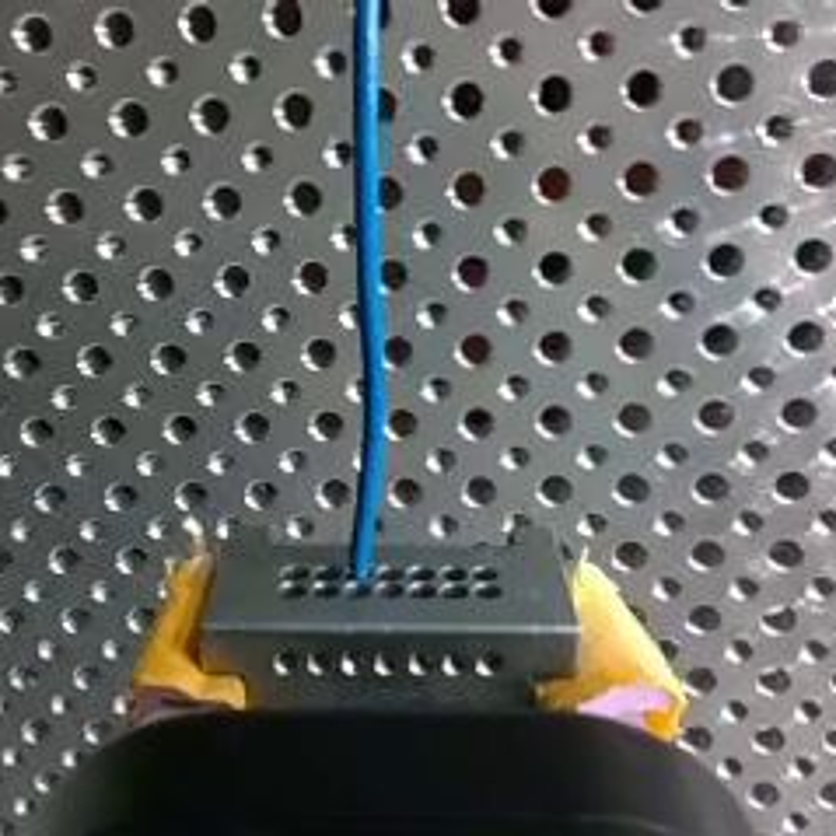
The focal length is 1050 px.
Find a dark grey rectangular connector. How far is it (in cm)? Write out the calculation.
Position in the image: (445, 634)
Opposite edges: (208, 619), (575, 619)
Size in the image = 575 - 208 = 367 px
True size ~ 4.0 cm
Distance = focal length * true size / size in the image = 1050 * 4.0 / 367 = 11.4 cm
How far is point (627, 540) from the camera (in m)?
0.286
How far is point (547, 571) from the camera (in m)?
0.120
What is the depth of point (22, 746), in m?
0.335
